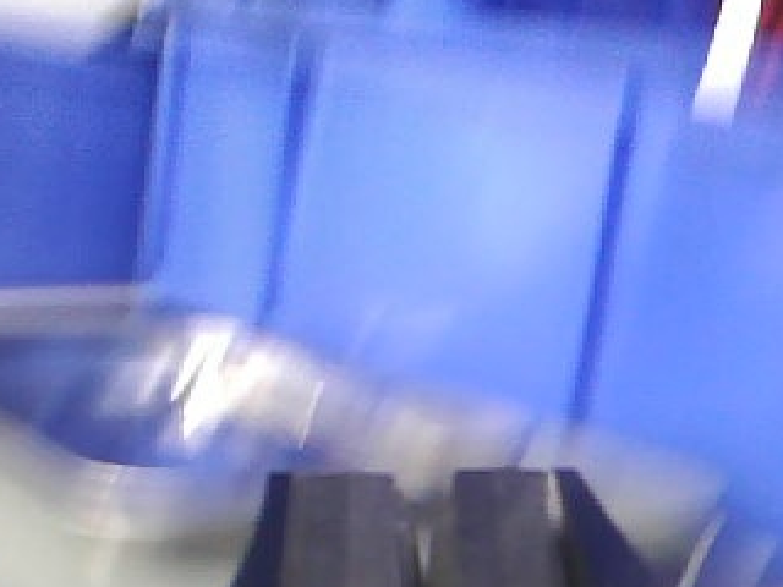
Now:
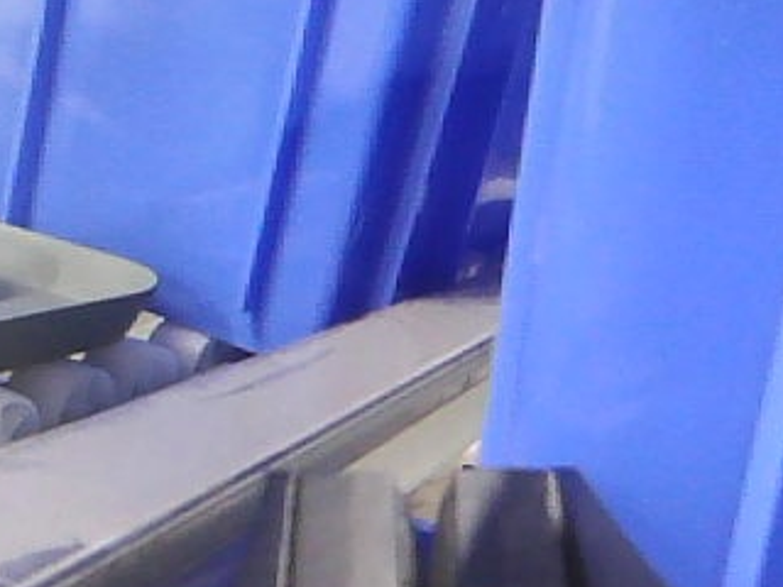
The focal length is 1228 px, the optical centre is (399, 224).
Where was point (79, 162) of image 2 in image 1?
[631, 385]
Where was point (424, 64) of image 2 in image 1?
out of view
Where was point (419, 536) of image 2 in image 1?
on the gripper
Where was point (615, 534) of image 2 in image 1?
on the gripper
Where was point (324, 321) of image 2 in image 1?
out of view
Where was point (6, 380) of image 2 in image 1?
out of view
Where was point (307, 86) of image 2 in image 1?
out of view
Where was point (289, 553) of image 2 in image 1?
on the gripper
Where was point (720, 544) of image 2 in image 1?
out of view
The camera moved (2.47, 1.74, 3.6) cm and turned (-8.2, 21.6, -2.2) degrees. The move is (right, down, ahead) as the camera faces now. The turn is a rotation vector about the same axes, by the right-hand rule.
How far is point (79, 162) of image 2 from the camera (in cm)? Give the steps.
In image 1: (631, 385)
Lens distortion: small
Without the rotation = (631, 385) rotated by (8.2, -21.6, 2.2) degrees = (159, 206)
Parallax in x = 159 − 79 = 80 px
Pixels from centre = 159 − 399 = -240 px
Depth = (focal length × move right − pixels from centre × move ahead) ÷ parallax = (1228 × 2.47 − (-240) × 3.6) ÷ 80 = (3033.16 − (-864)) ÷ 80 = 3897.16 ÷ 80 = 48.7 cm
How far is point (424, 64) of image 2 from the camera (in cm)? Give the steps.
In image 1: out of view, so can't triangulate
Estimated depth ≈ 47.6 cm
